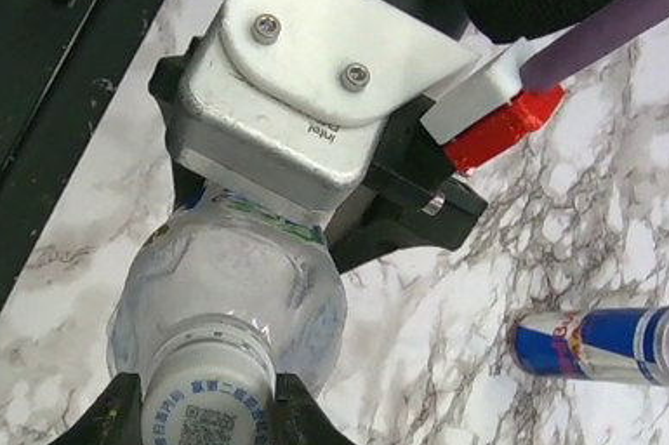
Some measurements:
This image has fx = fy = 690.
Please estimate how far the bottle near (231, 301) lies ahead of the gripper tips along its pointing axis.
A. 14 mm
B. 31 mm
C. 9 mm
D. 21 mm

B

